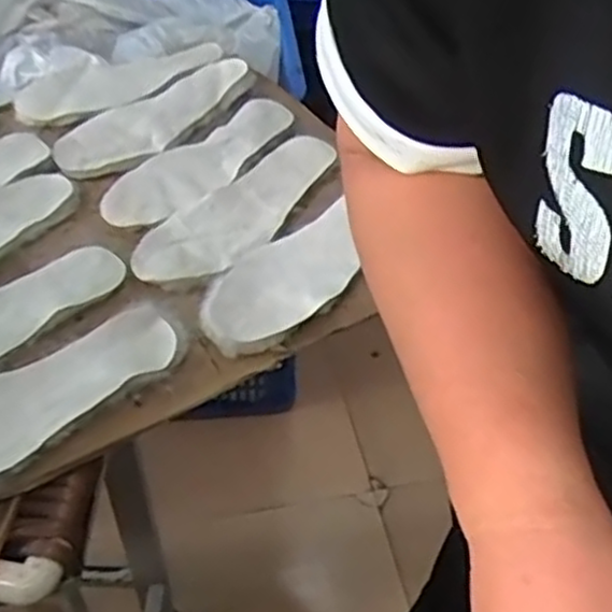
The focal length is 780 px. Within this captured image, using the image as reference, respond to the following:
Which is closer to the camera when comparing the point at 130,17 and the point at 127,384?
the point at 127,384

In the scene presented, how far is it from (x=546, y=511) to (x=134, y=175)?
0.628 metres

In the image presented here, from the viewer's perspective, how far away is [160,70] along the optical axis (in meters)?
0.931

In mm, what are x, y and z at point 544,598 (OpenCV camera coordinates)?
(71, 87, 230)

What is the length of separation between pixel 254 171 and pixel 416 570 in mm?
680

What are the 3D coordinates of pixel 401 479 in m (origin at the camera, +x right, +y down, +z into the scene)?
(0.155, 0.280, 1.258)

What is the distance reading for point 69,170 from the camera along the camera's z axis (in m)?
0.786

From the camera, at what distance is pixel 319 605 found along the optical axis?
113.7cm

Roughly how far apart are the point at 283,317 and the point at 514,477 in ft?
1.338

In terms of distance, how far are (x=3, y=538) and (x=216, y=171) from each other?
16.14 inches

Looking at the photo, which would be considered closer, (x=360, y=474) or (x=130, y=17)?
(x=130, y=17)

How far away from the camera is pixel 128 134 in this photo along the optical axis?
0.823m

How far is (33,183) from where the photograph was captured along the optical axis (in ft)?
2.497

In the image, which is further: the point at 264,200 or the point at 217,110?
the point at 217,110

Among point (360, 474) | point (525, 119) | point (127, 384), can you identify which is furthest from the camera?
point (360, 474)

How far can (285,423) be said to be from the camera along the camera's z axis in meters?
1.336

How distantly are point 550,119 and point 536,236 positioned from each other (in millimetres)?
52

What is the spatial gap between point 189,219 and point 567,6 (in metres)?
0.546

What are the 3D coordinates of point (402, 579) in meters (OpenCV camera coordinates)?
(0.145, 0.408, 1.161)

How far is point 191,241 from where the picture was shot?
716mm

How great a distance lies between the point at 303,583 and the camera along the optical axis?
116.1 centimetres

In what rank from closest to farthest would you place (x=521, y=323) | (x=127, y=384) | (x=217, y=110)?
(x=521, y=323) → (x=127, y=384) → (x=217, y=110)

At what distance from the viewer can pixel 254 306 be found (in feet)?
2.161
